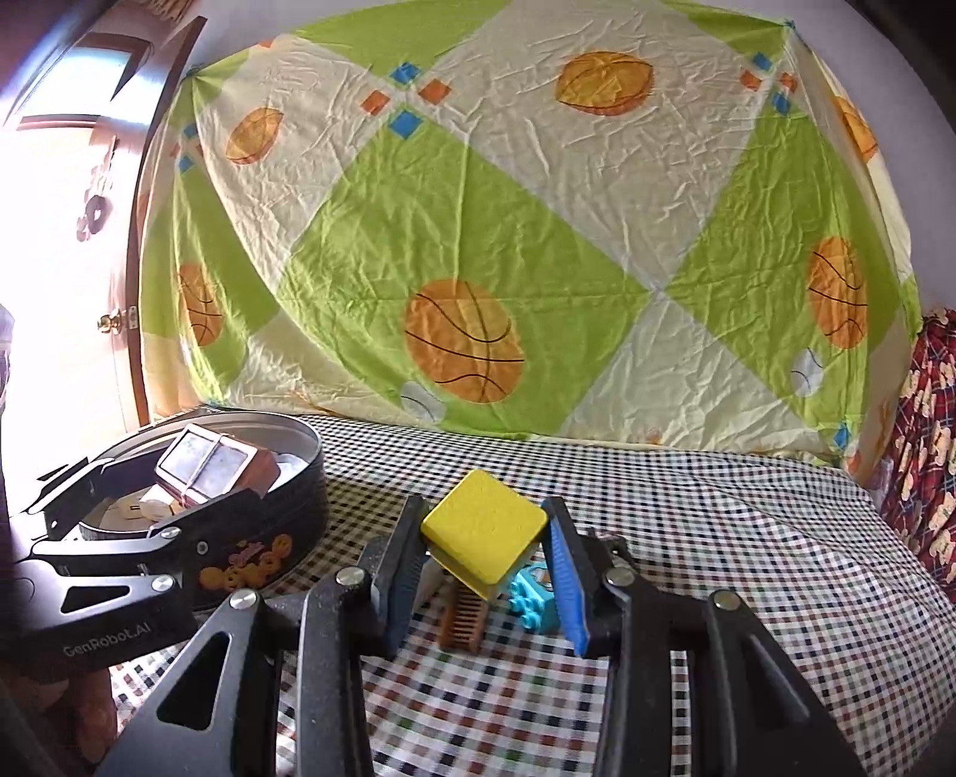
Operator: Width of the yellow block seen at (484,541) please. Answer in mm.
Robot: 31 mm
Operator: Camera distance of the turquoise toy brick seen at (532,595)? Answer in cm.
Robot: 19.3 cm.
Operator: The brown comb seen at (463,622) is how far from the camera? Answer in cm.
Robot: Estimated at 18.8 cm.
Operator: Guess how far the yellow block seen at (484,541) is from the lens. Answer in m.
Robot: 0.100 m from the camera.
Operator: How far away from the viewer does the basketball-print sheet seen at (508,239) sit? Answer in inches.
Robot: 15.9 in, roughly.
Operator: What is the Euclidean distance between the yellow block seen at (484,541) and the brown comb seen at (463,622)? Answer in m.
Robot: 0.123 m
